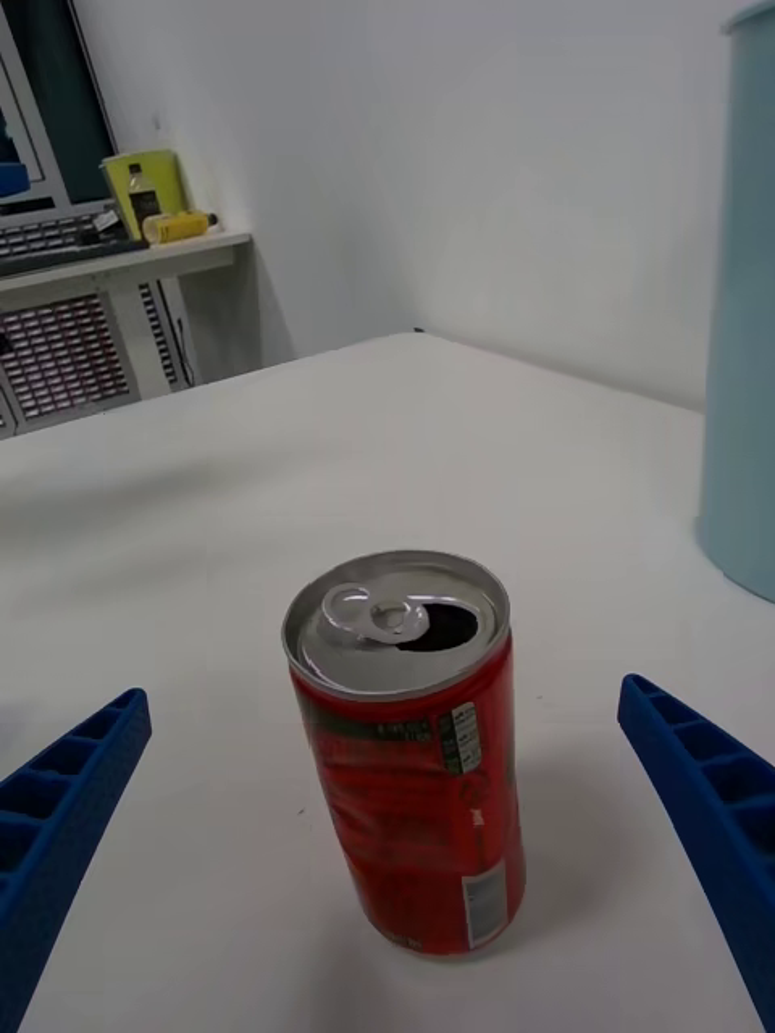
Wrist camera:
the can max extent: 10.9 cm
the can depth (from camera): 13.4 cm
the can est. width: 4.7 cm
